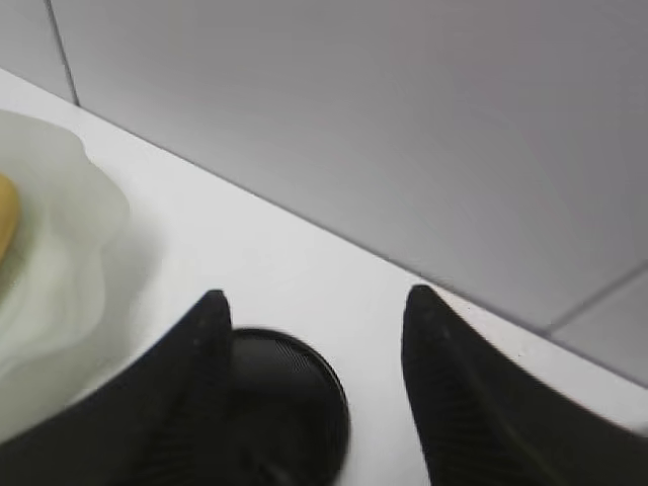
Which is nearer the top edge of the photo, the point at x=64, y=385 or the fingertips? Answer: the fingertips
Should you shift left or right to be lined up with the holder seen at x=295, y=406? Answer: left
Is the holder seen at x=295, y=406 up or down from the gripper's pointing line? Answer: down
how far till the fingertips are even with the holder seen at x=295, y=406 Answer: about 0.105 meters
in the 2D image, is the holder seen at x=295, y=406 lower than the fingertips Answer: yes
